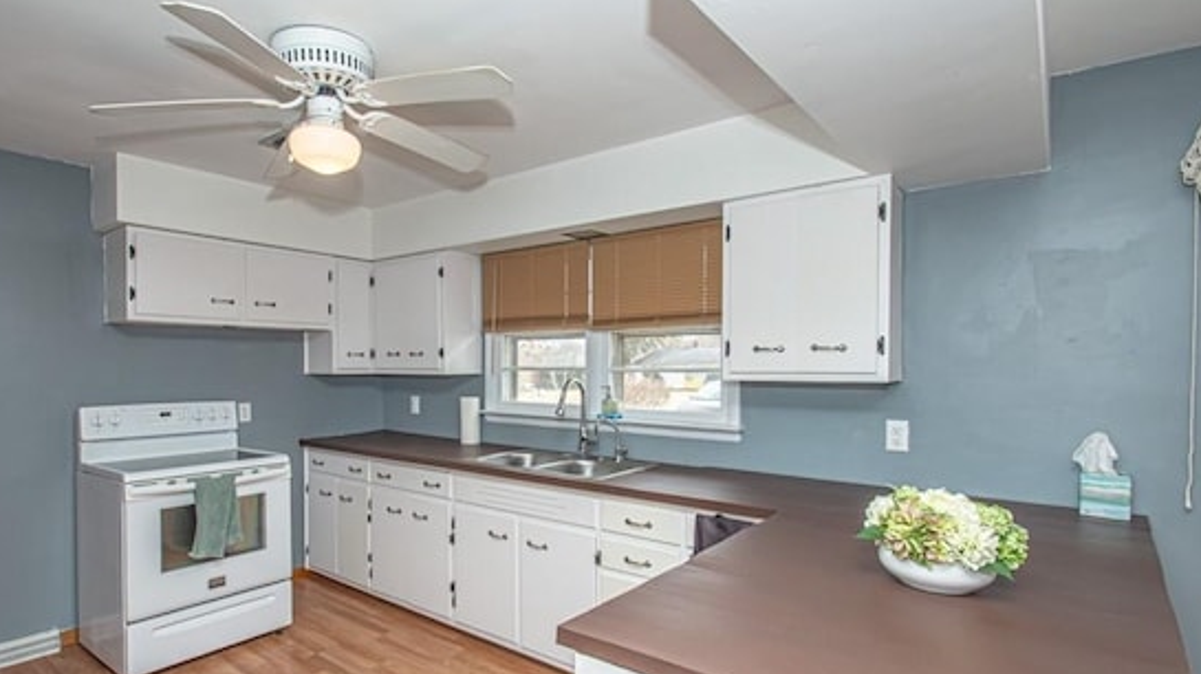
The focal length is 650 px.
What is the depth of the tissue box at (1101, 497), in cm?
202.9
